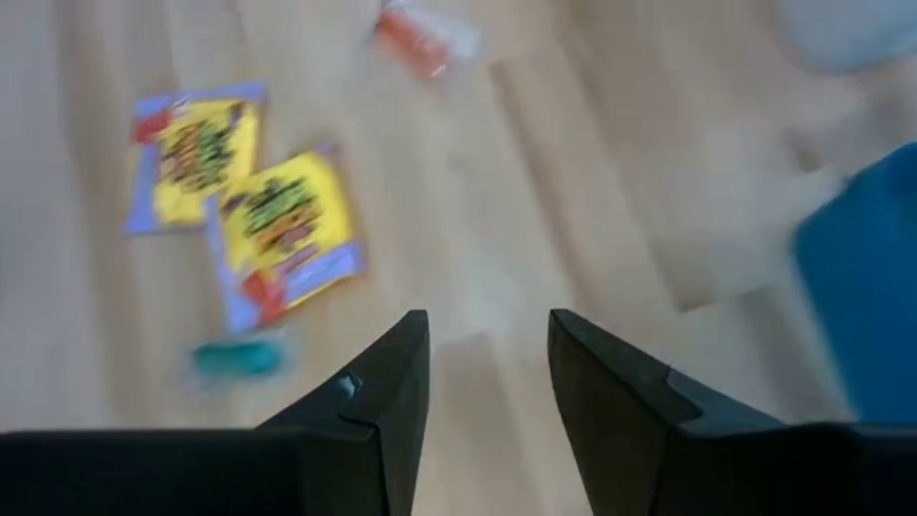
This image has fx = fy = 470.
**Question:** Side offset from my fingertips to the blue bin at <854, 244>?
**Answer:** Roughly 13.2 cm to the right.

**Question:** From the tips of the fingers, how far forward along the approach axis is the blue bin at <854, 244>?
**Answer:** 6.1 cm in the pointing direction.

